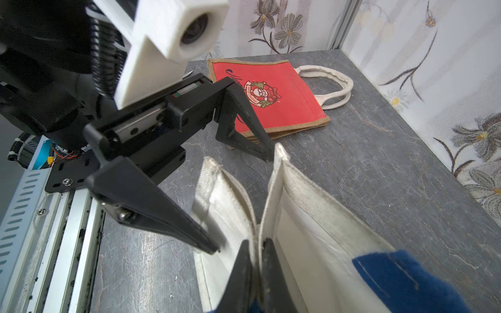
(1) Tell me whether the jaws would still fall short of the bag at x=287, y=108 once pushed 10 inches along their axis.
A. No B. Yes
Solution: B.
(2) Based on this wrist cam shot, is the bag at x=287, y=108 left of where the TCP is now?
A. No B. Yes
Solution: A.
